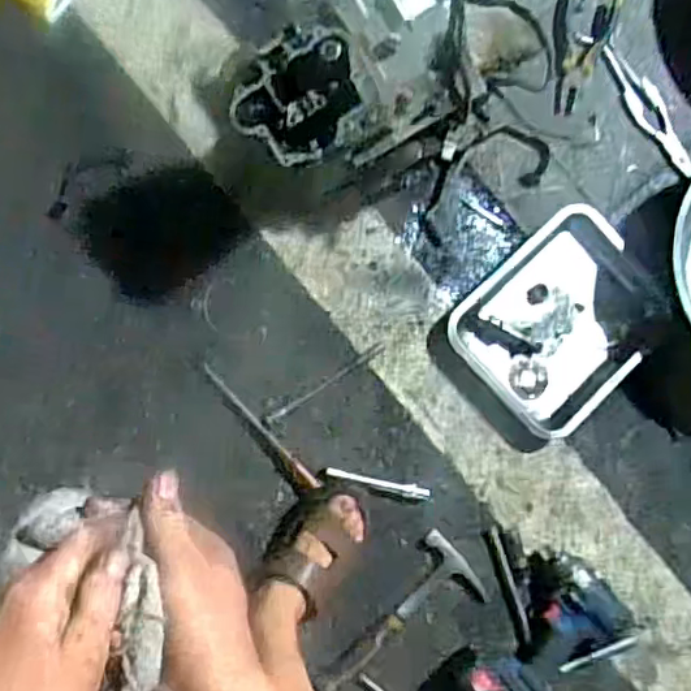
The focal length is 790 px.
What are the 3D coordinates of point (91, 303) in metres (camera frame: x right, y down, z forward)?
(-0.356, -0.058, 1.099)

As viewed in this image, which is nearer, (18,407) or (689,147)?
(18,407)

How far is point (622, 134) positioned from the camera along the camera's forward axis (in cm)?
117.2

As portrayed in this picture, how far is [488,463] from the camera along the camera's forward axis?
113.2cm

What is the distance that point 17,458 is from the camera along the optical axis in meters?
1.076

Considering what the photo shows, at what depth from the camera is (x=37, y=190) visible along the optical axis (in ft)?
3.584

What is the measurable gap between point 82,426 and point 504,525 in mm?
609

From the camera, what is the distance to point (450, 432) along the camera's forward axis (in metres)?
1.136

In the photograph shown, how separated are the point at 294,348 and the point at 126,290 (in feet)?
0.819

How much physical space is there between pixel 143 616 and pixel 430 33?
2.537 ft

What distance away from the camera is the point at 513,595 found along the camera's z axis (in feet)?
3.666

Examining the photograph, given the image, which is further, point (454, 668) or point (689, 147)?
point (689, 147)

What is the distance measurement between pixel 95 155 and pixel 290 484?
21.07 inches

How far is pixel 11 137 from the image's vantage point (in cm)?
108.6

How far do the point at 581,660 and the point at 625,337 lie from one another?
0.473 m

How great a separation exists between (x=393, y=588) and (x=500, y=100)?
721 mm

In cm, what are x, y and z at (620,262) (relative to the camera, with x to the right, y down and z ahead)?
(41.3, -12.5, 118.8)

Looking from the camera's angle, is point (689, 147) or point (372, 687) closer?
point (372, 687)

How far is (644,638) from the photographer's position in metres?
1.144

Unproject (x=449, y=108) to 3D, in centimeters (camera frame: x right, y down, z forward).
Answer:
(12.8, -29.1, 96.9)

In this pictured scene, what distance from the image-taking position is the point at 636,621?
3.737 feet
